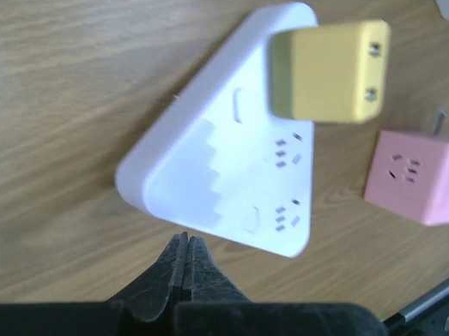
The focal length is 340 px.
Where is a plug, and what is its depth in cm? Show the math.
Position in the image: (329, 69)
Edge pixels: (270, 72), (385, 72)
Apparent size = 385 − 270 = 115 px
Physical size ≈ 5.1 cm
Depth = focal length × physical size ÷ apparent size = 340 × 5.1 ÷ 115 = 15.1 cm
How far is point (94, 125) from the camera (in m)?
0.176
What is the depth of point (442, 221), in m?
0.240
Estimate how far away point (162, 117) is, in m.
0.168
